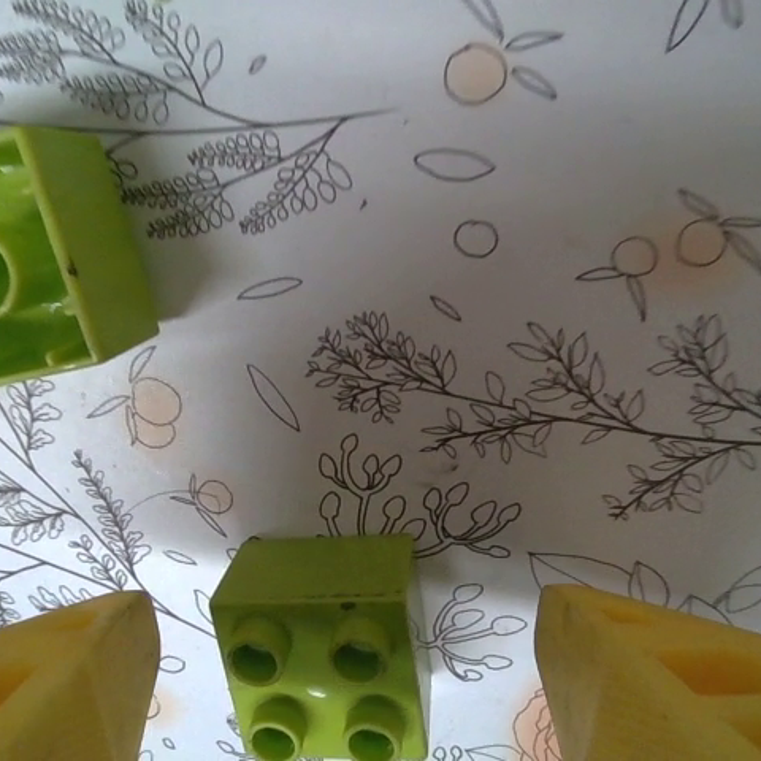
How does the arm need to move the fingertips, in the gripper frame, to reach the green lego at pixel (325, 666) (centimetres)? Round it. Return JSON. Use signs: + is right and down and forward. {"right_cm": 0, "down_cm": 1, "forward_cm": 0}
